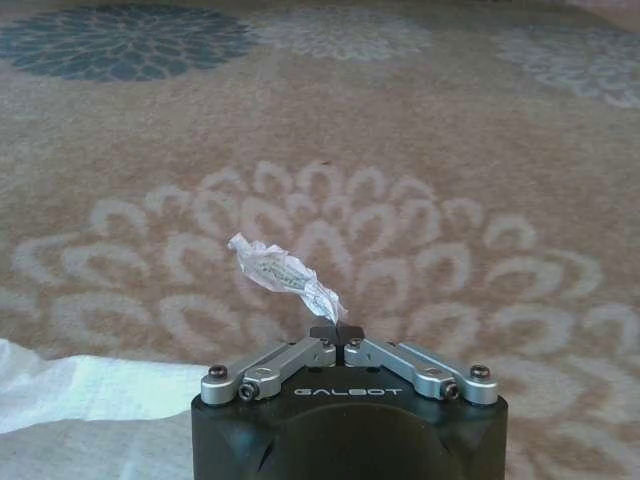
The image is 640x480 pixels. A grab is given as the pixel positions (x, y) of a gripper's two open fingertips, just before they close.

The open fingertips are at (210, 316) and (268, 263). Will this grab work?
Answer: No

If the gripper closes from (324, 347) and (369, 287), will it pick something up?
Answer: No

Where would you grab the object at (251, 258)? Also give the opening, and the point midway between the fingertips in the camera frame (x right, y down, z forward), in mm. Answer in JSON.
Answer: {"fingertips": [[244, 293], [297, 247]], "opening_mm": 54, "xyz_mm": [-29, 18, 266]}

